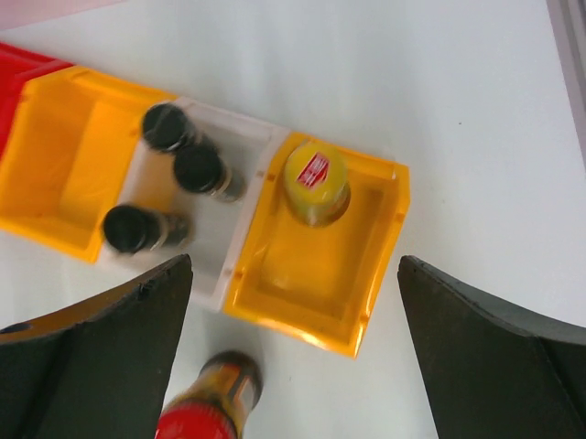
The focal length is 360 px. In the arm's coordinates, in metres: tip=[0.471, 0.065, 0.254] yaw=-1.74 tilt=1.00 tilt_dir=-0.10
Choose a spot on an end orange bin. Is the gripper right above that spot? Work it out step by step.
End orange bin: pixel (76, 133)
Where the gripper would land: (317, 260)
Gap right in the picture ≈ -0.263 m
Gap up in the picture ≈ 0.139 m
Picture right, in the arm's axes = (cos(yaw), sin(yaw)) = (cos(-1.74), sin(-1.74)) = (-0.168, -0.986)
Picture up, in the arm's axes = (-sin(yaw), cos(yaw)) = (0.986, -0.168)
Move = gap right * picture right + gap up * picture up = -0.263 * (-0.168, -0.986) + 0.139 * (0.986, -0.168) = (0.181, 0.236) m
New position = tip + move = (0.471, 0.065) + (0.181, 0.236) = (0.652, 0.301) m
Length of the move = sqrt(0.181^2 + 0.236^2) = 0.297 m
Lined up (within 0.02 m)? 0.297 >= 0.02, so no
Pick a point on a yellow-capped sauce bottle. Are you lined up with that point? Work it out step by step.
Yellow-capped sauce bottle: pixel (316, 174)
Where the gripper would land: (317, 260)
Gap right in the picture ≈ 0.008 m
Gap up in the picture ≈ 0.045 m
Picture right, in the arm's axes = (cos(yaw), sin(yaw)) = (cos(-1.74), sin(-1.74)) = (-0.168, -0.986)
Picture up, in the arm's axes = (-sin(yaw), cos(yaw)) = (0.986, -0.168)
Move = gap right * picture right + gap up * picture up = 0.008 * (-0.168, -0.986) + 0.045 * (0.986, -0.168) = (0.043, -0.015) m
New position = tip + move = (0.471, 0.065) + (0.043, -0.015) = (0.514, 0.050) m
Length of the move = sqrt(0.043^2 + (-0.015)^2) = 0.046 m
Lined up (within 0.02 m)? 0.046 >= 0.02, so no
